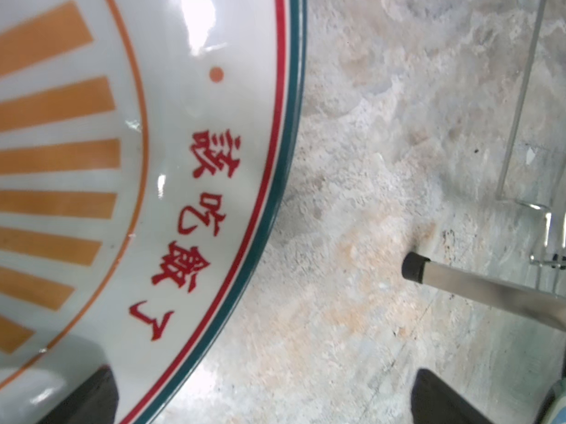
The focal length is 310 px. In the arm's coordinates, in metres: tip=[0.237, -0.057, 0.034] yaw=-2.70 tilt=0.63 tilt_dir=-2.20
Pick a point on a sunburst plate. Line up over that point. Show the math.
Sunburst plate: at (18, 162)
Spot straight below the gripper: (220, 337)
Offset right in the picture ≈ -0.053 m
Offset up in the picture ≈ 0.064 m
Picture right, in the arm's axes = (cos(yaw), sin(yaw)) = (cos(-2.70), sin(-2.70)) = (-0.904, -0.427)
Picture up, in the arm's axes = (-sin(yaw), cos(yaw)) = (0.427, -0.904)
Move = offset right * picture right + offset up * picture up = -0.053 * (-0.904, -0.427) + 0.064 * (0.427, -0.904) = (0.075, -0.035) m
Goal = tip + move = (0.237, -0.057) + (0.075, -0.035) = (0.312, -0.092) m
Length of the move = sqrt(0.075^2 + (-0.035)^2) = 0.083 m
Lined up before moving (within 0.02 m)? 0.083 >= 0.02, so no
